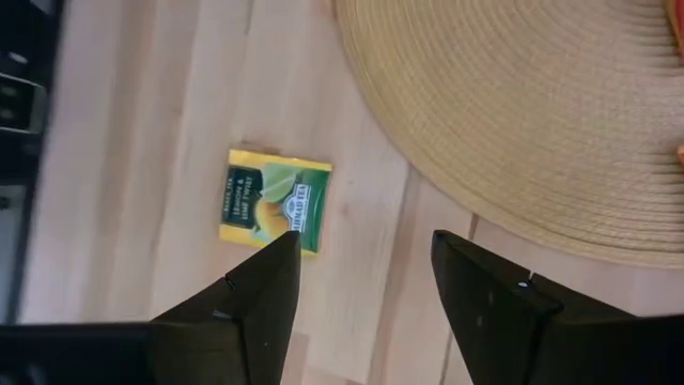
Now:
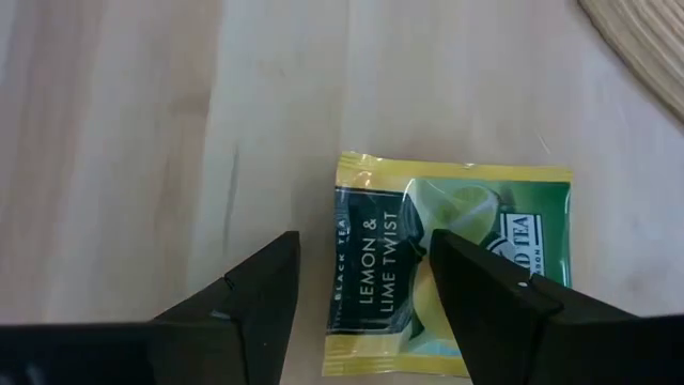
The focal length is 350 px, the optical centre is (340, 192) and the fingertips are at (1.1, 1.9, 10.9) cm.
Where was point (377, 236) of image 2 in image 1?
[243, 187]
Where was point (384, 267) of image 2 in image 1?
[244, 200]
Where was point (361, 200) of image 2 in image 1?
[238, 170]
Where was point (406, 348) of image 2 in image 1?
[254, 235]
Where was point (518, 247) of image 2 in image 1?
[299, 199]
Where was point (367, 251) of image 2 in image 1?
[238, 193]
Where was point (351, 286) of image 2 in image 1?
[230, 206]
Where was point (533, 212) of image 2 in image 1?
[309, 184]
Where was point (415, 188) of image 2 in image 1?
[263, 167]
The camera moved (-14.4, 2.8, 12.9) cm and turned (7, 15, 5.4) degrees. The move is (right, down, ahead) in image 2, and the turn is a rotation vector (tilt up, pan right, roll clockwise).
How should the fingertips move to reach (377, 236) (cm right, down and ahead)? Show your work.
Match in image 1: (243, 187)
Lens distortion: small
Without the rotation = (243, 187) rotated by (-7, -15, -5.4) degrees = (135, 247)
Parallax in x = 135 - 377 = -242 px
Pixels from centre = 135 - 340 = -205 px
Depth = (focal length × move right - pixels from centre × move ahead) / parallax = (350 × (-14.4) - (-205) × 12.9) / (-242) = (-5040 - (-2644.5)) / (-242) = -2395.5 / (-242) = 9.9 cm
Right of the camera = (x - centre x) × depth / focal length = (377 - 340) × 9.9 / 350 = 1.0 cm
Down from the camera = (y - centre y) × depth / focal length = (236 - 192) × 9.9 / 350 = 1.2 cm
From the fingertips = (right, down, depth) - fingertips = (1.0, 1.2, 9.9) - (1.1, 1.9, 10.9) = (-0.1, -0.7, -1.0) cm
Between the fingers? yes
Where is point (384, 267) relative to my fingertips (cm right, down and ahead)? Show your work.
Match in image 1: (244, 200)
Lens distortion: small
Without the rotation = (244, 200) rotated by (-7, -15, -5.4) degrees = (137, 262)
Parallax in x = 137 - 384 = -247 px
Pixels from centre = 137 - 340 = -203 px
Depth = (focal length × move right - pixels from centre × move ahead) / parallax = (350 × (-14.4) - (-203) × 12.9) / (-247) = (-5040 - (-2618.7)) / (-247) = -2421.3 / (-247) = 9.8 cm
Right of the camera = (x - centre x) × depth / focal length = (384 - 340) × 9.8 / 350 = 1.2 cm
Down from the camera = (y - centre y) × depth / focal length = (267 - 192) × 9.8 / 350 = 2.1 cm
From the fingertips = (right, down, depth) - fingertips = (1.2, 2.1, 9.8) - (1.1, 1.9, 10.9) = (0.1, 0.2, -1.1) cm
Between the fingers? yes
